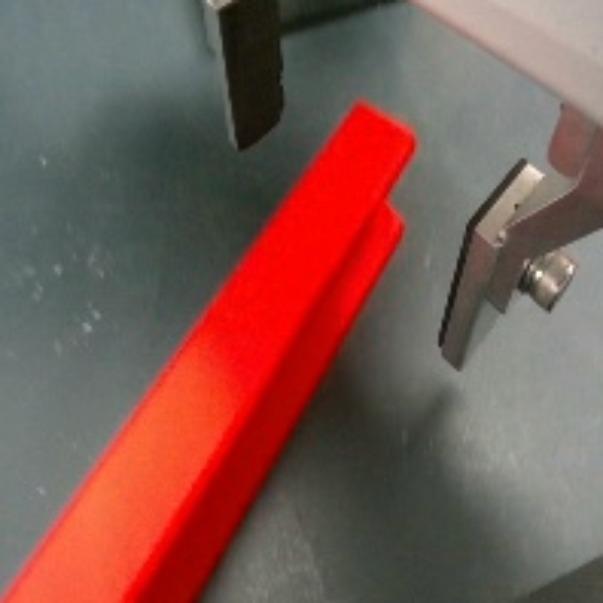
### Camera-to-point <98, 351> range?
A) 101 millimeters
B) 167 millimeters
B

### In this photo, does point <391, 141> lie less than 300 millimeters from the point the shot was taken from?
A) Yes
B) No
A

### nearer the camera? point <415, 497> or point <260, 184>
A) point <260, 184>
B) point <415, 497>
B

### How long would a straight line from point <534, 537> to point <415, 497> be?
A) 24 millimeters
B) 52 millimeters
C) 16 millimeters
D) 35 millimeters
D

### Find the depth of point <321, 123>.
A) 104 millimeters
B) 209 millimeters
B

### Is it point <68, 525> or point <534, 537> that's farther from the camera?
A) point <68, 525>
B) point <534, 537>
B

